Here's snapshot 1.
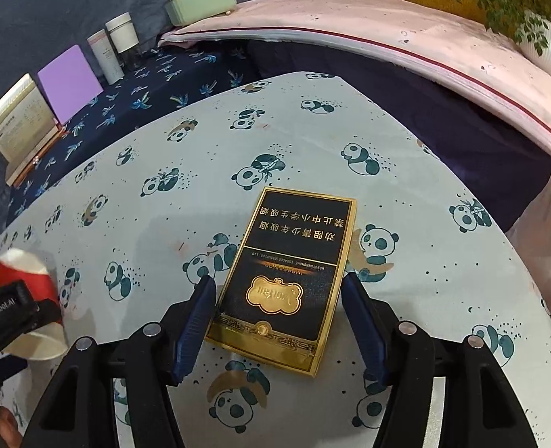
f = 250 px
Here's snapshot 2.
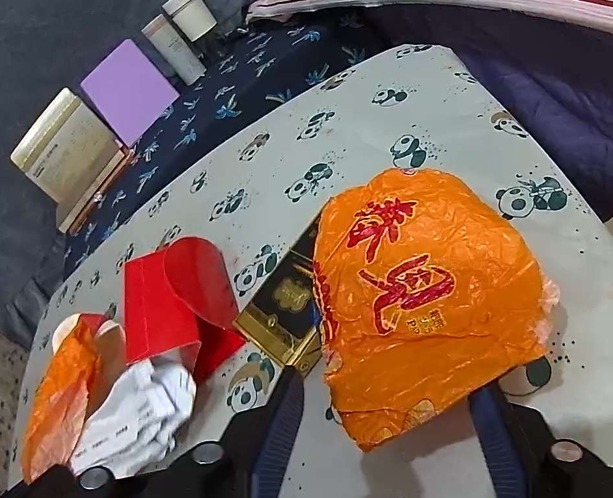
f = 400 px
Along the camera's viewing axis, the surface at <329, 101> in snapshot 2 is thirteen inches out.
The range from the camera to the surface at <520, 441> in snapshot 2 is three inches.
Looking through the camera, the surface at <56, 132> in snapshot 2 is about thirty-one inches away.
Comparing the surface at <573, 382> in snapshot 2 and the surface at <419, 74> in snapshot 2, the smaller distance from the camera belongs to the surface at <573, 382> in snapshot 2.
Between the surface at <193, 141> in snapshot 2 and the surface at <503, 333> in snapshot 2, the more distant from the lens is the surface at <193, 141> in snapshot 2.
